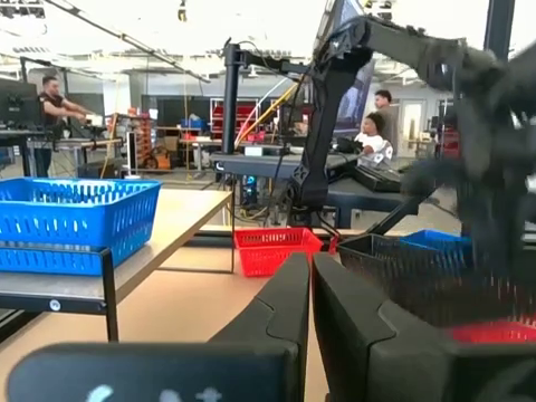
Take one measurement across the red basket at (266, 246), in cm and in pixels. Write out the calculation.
True span: about 14.4 cm
Opposite edges: (239, 253), (319, 250)
Span in pixels = sqrt((319 - 239)^2 + (253 - 250)^2) = 80 px
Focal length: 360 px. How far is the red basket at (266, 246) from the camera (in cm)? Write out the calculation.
Depth = focal length * true span / span in pixels = 360 * 14.4 / 80 = 64.8 cm
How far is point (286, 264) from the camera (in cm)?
9.6
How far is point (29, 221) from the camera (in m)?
0.264
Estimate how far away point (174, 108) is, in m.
4.126
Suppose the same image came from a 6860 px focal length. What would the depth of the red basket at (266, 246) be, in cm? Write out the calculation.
Depth = focal length * true span / span in pixels = 6860 * 14.4 / 80 = 1234.8 cm
